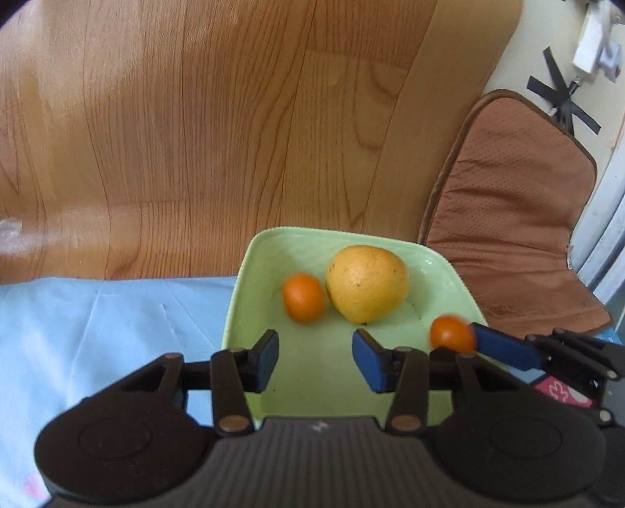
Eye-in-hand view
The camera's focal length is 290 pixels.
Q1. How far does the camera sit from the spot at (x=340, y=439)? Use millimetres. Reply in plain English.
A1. Approximately 54 millimeters.

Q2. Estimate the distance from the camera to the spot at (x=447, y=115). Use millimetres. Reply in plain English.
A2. It's roughly 228 millimeters from the lens.

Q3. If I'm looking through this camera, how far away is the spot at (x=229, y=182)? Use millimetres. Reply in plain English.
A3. Roughly 240 millimeters from the viewpoint.

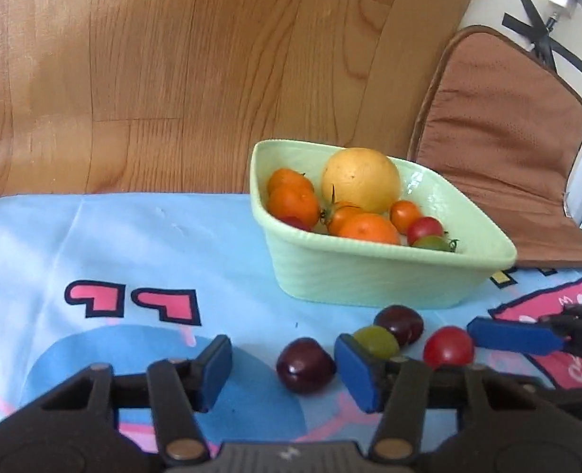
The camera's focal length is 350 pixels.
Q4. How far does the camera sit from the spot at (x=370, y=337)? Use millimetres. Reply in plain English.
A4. Approximately 155 millimeters.

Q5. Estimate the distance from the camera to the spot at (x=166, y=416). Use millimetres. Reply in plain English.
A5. It's roughly 66 millimeters from the lens.

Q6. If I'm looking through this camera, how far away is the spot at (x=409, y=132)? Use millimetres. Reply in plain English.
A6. Roughly 373 millimeters from the viewpoint.

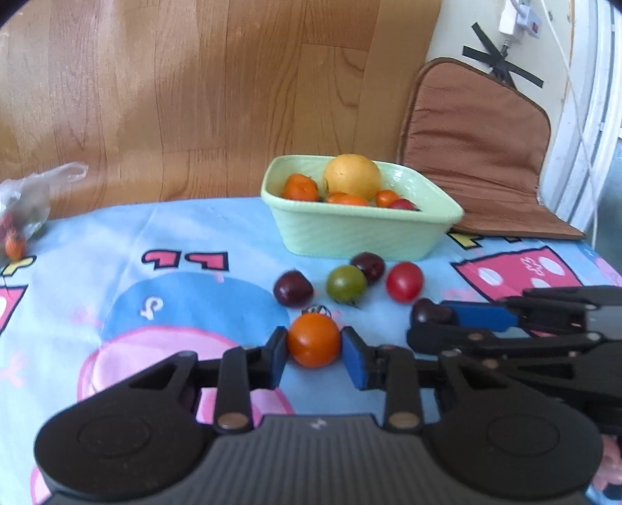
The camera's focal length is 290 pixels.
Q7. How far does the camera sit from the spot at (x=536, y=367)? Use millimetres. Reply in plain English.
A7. Approximately 84 millimeters.

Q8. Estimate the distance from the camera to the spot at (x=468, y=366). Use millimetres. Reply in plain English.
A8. It's roughly 80 millimeters from the lens.

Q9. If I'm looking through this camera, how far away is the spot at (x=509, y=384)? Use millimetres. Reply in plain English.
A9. Roughly 62 millimeters from the viewpoint.

